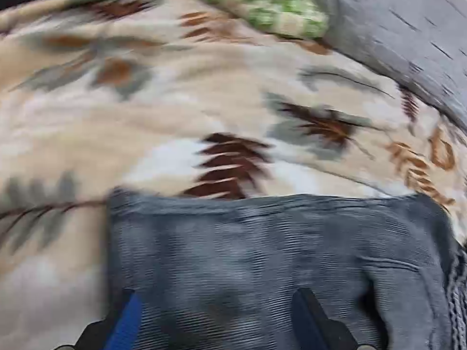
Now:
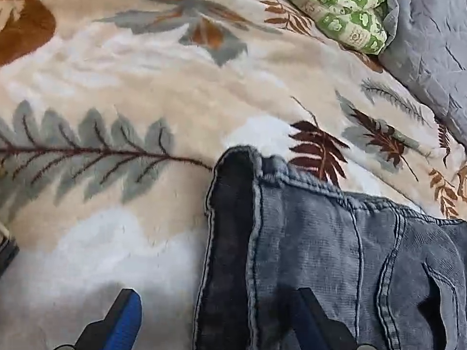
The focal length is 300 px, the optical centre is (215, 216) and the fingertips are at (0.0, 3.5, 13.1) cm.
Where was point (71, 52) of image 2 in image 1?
out of view
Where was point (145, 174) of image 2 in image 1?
[56, 224]
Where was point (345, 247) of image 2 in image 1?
[232, 261]
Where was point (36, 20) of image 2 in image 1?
out of view
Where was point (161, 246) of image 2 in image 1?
[73, 282]
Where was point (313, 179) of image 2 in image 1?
[190, 200]
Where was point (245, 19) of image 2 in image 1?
[157, 43]
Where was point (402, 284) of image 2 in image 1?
[324, 284]
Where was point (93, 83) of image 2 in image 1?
[11, 152]
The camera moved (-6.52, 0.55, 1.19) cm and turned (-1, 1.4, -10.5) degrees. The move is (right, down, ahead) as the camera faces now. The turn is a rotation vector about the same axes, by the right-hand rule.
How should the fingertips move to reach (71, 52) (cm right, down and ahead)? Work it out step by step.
Match in image 1: out of view, so can't triangulate
Depth by eye ≈ 16.2 cm
Right of the camera ≈ -9.7 cm
Down from the camera ≈ -11.0 cm
Offset = (right, down, depth) - fingertips = (-9.7, -11.0, 16.2) - (0.0, 3.5, 13.1) = (-9.7, -14.5, 3.1) cm
Between the fingers? no
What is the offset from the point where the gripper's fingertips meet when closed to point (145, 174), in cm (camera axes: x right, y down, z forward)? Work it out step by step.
Match in image 1: (56, 224)
Lens distortion: too large to triangulate
Depth by eye ≈ 15.2 cm
Right of the camera = (x - centre x) · depth / focal length = (145 - 215) · 15.2 / 300 = -3.5 cm
Down from the camera = (y - centre y) · depth / focal length = (174 - 216) · 15.2 / 300 = -2.1 cm
Offset = (right, down, depth) - fingertips = (-3.5, -2.1, 15.2) - (0.0, 3.5, 13.1) = (-3.5, -5.6, 2.1) cm
Between the fingers? no
